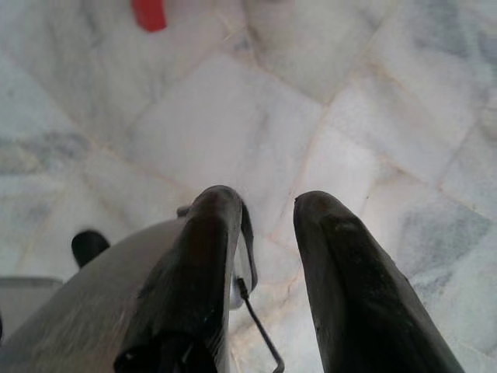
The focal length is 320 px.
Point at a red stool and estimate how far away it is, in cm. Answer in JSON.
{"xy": [149, 11], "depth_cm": 57.3}
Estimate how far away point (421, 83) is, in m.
0.654
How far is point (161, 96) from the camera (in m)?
0.638
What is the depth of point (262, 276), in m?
0.632
